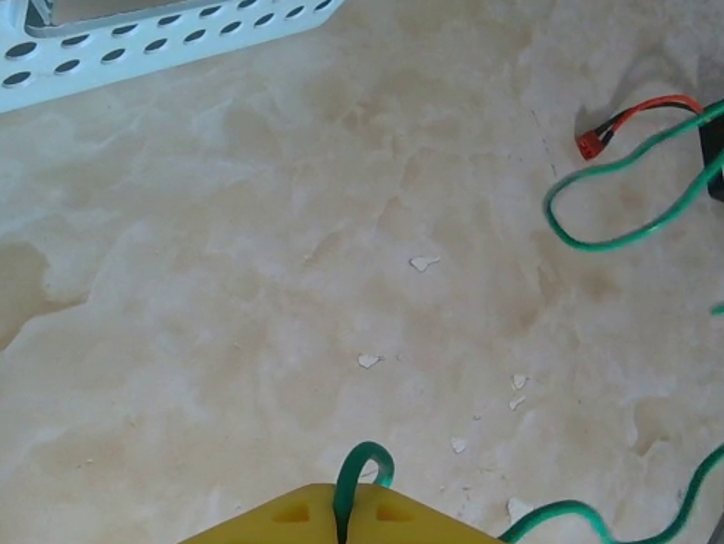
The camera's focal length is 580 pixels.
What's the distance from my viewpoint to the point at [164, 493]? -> Roughly 174 millimetres.
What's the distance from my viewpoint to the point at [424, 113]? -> Roughly 277 millimetres.
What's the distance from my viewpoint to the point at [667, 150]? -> Roughly 390 millimetres.
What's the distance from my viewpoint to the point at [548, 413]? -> Roughly 272 millimetres.
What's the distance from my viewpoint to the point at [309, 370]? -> Roughly 211 millimetres.
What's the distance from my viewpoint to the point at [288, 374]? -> Roughly 207 millimetres.
